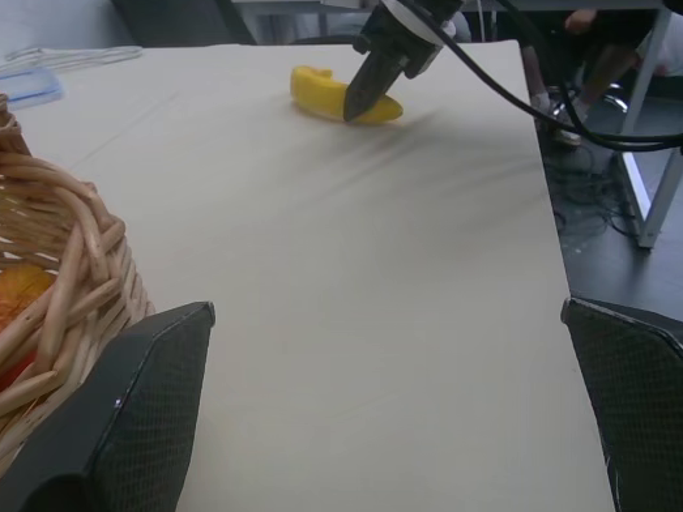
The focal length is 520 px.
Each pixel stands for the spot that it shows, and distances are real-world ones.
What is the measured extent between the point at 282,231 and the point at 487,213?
0.140m

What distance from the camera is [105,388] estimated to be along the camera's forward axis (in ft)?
0.207

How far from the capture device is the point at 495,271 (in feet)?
0.994

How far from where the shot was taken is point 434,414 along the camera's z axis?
0.713 ft

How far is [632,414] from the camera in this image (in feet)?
0.256

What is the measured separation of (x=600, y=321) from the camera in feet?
0.294

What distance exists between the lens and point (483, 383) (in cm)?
23.2

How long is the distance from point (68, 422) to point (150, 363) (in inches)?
0.52

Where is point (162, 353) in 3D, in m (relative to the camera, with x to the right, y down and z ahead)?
(-0.026, 0.014, 0.074)

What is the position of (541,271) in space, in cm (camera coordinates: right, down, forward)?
(11.6, 0.9, 30.2)

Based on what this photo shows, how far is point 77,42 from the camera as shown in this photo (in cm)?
91.1

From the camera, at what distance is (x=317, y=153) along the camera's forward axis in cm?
45.0

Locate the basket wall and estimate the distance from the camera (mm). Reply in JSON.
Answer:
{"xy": [31, 358], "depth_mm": 116}

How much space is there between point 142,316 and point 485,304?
0.177 m

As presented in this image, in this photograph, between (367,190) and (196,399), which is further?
(367,190)

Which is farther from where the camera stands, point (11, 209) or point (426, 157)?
point (426, 157)

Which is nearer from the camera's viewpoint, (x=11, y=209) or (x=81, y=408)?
(x=81, y=408)

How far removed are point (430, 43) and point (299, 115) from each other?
6.44 inches
